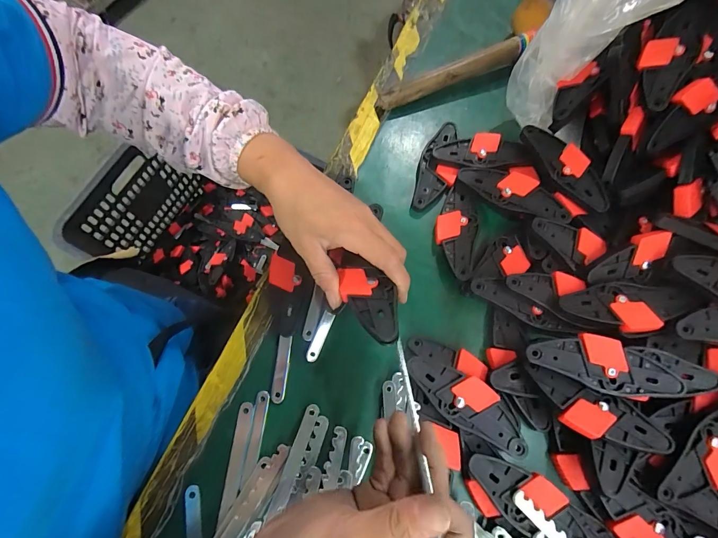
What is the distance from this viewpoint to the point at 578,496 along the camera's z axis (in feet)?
1.057

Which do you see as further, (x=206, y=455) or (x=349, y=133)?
(x=349, y=133)

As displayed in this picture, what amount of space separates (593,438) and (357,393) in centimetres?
20.8

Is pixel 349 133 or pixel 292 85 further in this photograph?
pixel 292 85

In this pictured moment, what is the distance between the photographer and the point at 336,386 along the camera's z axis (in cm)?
35.1

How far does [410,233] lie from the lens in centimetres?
41.1

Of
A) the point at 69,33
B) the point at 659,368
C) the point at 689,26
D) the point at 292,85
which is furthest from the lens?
the point at 292,85

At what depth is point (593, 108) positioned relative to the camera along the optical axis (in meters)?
0.403

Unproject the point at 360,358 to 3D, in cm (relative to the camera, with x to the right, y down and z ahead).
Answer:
(0.1, 9.1, 36.0)

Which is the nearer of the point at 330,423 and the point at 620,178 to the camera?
the point at 330,423

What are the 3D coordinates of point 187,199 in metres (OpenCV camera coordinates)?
(-0.506, -0.206, 1.051)

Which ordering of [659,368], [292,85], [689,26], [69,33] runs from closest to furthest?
[69,33], [659,368], [689,26], [292,85]

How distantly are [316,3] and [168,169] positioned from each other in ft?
4.060

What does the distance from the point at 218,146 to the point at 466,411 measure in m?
0.316

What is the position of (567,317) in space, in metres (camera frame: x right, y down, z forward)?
(0.203, 0.047, 0.347)

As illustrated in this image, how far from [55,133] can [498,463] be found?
54.21 inches

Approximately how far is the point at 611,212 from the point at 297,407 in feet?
1.270

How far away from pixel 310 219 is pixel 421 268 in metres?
0.156

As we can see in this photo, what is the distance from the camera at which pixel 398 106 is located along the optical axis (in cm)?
45.8

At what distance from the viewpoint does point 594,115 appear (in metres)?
0.407

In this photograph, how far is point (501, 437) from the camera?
0.323m

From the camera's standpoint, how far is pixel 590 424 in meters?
0.306

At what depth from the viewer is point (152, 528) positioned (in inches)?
12.04
